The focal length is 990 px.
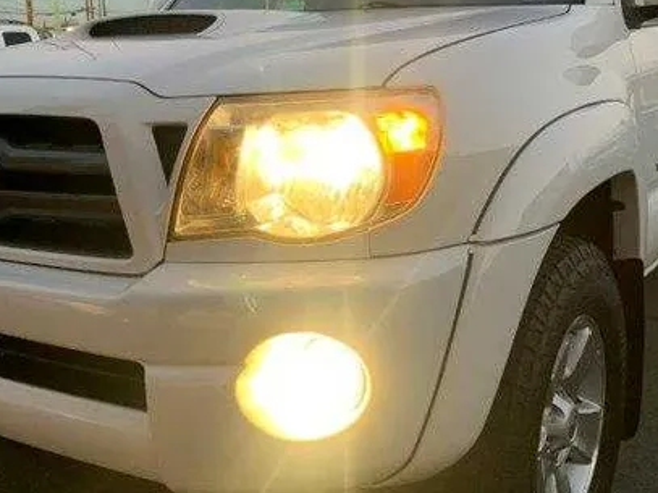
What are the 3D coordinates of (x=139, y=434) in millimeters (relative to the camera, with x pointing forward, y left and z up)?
(1796, 344, -340)

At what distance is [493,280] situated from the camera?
6.09 feet

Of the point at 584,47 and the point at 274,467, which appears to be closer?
the point at 274,467

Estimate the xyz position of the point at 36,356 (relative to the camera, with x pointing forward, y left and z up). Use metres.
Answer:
(1.94, 0.58, -0.22)

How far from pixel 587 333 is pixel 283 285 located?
905mm

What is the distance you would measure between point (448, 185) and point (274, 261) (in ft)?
1.14

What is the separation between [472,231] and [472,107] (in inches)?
9.6

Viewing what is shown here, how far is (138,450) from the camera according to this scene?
180 cm

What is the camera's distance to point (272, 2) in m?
3.32

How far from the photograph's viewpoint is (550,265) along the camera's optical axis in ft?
6.90

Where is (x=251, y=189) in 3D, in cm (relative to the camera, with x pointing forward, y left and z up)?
(178, 14, 10)

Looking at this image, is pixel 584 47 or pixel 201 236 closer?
pixel 201 236

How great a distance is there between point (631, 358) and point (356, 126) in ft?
3.89

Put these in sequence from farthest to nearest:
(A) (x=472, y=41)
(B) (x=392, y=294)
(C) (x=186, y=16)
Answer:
(C) (x=186, y=16) → (A) (x=472, y=41) → (B) (x=392, y=294)

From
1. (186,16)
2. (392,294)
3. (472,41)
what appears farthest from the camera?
(186,16)

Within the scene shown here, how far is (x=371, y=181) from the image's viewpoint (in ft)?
5.82

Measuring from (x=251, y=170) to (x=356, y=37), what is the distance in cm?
51

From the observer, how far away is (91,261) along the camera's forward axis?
73.4 inches

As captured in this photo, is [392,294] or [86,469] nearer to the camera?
[392,294]

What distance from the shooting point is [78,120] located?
1.87 meters

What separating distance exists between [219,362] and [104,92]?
0.56 metres

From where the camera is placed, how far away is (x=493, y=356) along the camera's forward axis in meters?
1.87

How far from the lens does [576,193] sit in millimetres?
2127
